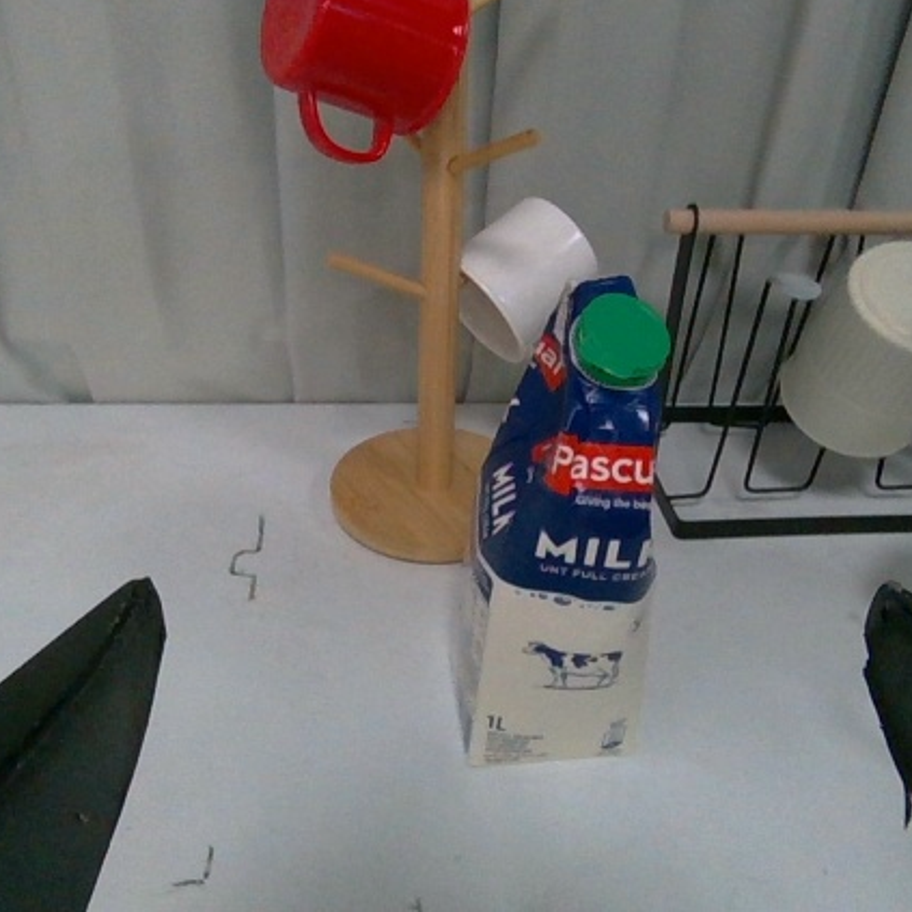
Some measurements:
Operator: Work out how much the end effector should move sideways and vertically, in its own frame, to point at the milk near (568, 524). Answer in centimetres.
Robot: To center the milk near (568, 524) on the tool axis, the gripper moves 3.9 cm right and 10.4 cm down.
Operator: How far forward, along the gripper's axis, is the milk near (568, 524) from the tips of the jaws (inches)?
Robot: About 5.8 in along the axis.
